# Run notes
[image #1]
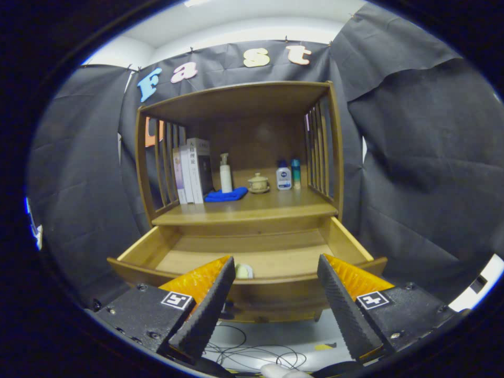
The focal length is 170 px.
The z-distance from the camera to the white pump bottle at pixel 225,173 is 69.3 centimeters.
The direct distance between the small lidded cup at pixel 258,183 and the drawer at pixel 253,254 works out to 32.5 centimeters.
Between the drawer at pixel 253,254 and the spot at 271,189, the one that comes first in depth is the drawer at pixel 253,254.
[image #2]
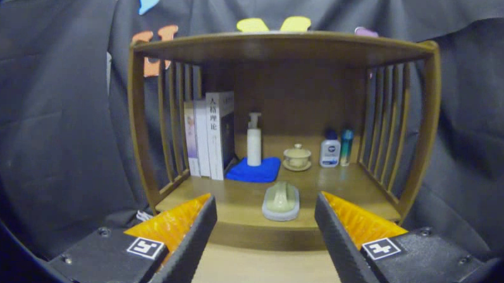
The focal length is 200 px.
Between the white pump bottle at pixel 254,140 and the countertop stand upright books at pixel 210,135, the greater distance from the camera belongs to the white pump bottle.
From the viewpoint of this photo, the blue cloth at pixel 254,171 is 57.6 centimeters away.
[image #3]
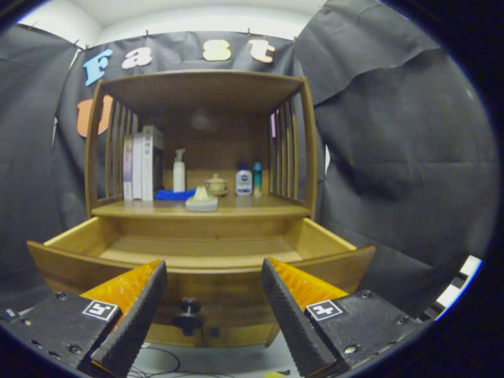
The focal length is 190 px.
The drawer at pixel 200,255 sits 41.6 centimeters from the camera.
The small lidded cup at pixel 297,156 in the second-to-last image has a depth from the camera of 57.7 centimeters.
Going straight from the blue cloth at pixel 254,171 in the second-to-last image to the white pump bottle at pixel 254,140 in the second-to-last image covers 10.8 centimeters.
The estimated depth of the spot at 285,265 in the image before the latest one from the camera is 36.0 centimeters.
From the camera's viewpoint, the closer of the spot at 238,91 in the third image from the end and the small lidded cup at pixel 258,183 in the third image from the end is the spot at 238,91 in the third image from the end.
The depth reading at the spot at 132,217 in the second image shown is 113.6 centimeters.
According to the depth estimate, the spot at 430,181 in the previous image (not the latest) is 62.8 centimeters from the camera.
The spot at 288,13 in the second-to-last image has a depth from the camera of 77.3 centimeters.
